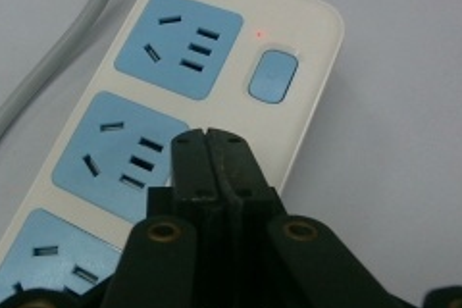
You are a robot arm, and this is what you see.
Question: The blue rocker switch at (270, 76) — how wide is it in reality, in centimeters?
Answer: Around 1.1 centimeters.

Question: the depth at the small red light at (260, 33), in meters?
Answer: Around 0.136 meters.

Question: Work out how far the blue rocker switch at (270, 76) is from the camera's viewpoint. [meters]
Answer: Around 0.131 meters.

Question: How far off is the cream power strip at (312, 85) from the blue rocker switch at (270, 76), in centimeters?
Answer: Around 1.3 centimeters.

